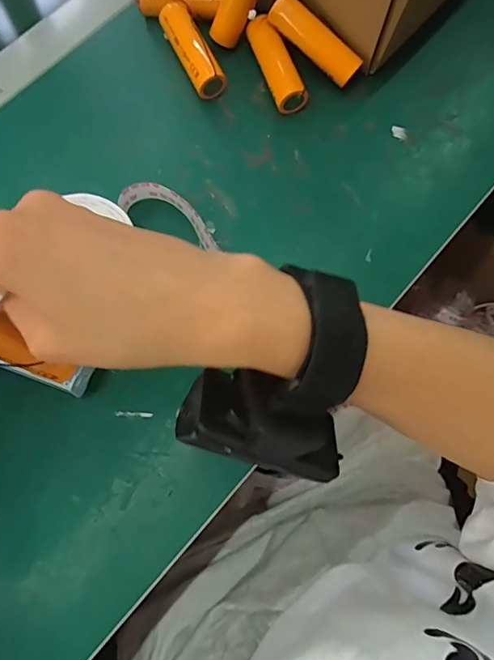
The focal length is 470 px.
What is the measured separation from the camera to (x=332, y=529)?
37.3 centimetres

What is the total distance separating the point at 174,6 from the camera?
1.062 ft

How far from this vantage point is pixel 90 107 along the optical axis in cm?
32.2

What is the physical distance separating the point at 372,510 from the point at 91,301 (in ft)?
1.025

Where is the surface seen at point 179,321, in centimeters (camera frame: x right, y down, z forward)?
(-2.3, -0.3, 16.4)

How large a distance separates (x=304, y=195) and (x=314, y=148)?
0.037 meters

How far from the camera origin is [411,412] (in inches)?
8.30

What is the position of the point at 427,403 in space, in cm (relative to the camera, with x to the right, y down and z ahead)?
(7.8, 3.1, 21.0)

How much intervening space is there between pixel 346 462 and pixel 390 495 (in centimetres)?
4.9

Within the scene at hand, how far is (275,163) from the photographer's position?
31.6 centimetres

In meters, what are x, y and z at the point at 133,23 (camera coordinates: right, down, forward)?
(-0.085, -0.231, 0.340)

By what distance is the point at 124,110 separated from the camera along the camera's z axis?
325 mm

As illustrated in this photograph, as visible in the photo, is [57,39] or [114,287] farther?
[57,39]

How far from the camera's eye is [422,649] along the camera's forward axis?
0.600 ft

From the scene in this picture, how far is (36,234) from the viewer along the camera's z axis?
0.147 m

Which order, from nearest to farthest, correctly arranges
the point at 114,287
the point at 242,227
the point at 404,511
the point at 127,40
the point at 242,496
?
the point at 114,287 → the point at 242,227 → the point at 127,40 → the point at 404,511 → the point at 242,496

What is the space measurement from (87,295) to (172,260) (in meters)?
0.031

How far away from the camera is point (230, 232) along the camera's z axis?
0.305 m

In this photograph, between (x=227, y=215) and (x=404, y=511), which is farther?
(x=404, y=511)

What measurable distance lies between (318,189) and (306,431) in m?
0.182

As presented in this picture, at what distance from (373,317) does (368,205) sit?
15.5 cm

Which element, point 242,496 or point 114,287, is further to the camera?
point 242,496

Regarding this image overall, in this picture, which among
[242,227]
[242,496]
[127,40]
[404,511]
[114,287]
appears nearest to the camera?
[114,287]
